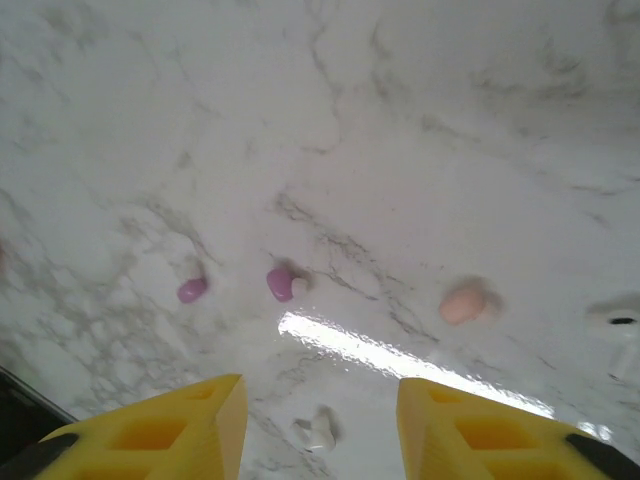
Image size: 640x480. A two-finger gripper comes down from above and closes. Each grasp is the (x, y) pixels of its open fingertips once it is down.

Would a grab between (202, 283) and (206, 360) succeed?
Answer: No

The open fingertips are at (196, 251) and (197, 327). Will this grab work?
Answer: Yes

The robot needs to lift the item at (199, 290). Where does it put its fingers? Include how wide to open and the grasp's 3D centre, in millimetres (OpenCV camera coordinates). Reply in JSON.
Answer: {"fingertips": [[187, 265], [203, 314]], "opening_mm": 37, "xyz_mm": [-90, 34, 284]}

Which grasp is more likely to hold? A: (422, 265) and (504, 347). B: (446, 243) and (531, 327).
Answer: A

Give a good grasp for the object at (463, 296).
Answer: [[437, 277], [488, 334]]

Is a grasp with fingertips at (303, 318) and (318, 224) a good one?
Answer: No

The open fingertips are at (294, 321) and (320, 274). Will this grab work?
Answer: No

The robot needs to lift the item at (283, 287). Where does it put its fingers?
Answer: [[289, 252], [290, 313]]

